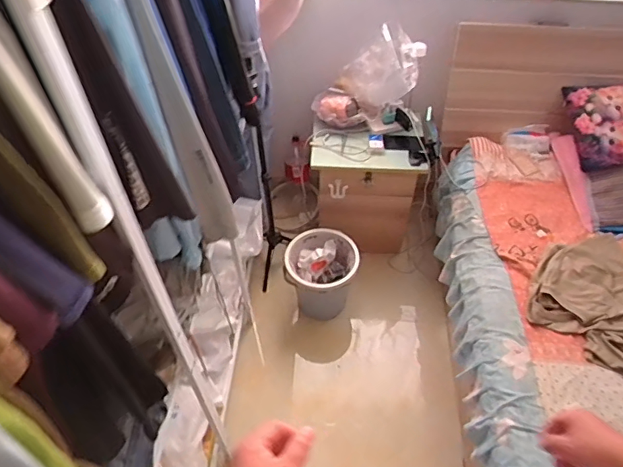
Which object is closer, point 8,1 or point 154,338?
point 8,1

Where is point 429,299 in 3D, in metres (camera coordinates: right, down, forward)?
(0.481, 0.267, 1.944)

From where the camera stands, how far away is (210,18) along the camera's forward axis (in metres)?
1.025

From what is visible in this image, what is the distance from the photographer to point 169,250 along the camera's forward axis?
992 mm

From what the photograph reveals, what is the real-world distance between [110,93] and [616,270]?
136.8 cm

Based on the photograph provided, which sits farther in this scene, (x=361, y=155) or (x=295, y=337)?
(x=295, y=337)

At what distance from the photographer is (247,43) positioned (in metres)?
1.446

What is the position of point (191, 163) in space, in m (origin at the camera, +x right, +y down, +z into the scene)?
(-0.236, -0.138, 0.981)

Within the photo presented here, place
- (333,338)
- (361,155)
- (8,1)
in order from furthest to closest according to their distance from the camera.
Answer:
1. (333,338)
2. (361,155)
3. (8,1)

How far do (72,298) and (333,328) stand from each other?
1557 mm

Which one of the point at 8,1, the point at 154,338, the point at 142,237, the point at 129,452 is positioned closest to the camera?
the point at 8,1

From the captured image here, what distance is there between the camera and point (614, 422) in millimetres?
1104

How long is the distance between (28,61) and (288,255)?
4.157ft

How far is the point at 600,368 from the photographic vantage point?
1.145 metres

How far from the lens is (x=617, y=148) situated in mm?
1395

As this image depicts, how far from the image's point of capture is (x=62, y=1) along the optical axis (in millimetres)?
589

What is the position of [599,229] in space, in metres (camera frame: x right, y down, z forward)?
(0.894, -0.011, 1.447)

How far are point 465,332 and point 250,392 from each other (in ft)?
2.412

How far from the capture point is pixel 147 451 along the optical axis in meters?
0.944

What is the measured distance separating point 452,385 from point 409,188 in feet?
2.267

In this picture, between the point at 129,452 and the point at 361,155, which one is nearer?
the point at 129,452

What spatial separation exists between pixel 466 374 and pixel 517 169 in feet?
2.316

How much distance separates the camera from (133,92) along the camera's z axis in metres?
0.717
